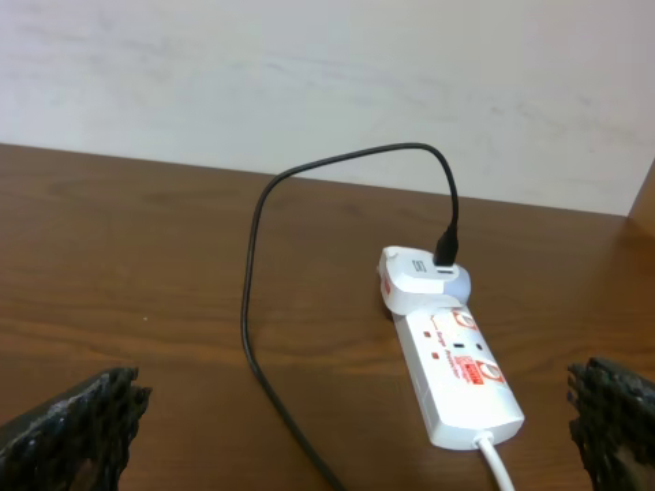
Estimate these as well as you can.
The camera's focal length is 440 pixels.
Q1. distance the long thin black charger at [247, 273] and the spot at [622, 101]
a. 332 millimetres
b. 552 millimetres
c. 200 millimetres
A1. b. 552 millimetres

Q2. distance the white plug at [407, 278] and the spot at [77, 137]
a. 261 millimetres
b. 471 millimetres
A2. b. 471 millimetres

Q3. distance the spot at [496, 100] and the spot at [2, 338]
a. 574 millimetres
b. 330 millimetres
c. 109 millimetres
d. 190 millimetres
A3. a. 574 millimetres

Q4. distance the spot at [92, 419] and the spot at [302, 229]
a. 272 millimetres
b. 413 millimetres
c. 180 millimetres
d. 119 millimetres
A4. b. 413 millimetres

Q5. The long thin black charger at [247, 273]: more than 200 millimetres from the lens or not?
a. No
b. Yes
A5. b. Yes

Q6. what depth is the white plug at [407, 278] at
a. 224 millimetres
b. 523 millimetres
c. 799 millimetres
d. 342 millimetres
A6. d. 342 millimetres

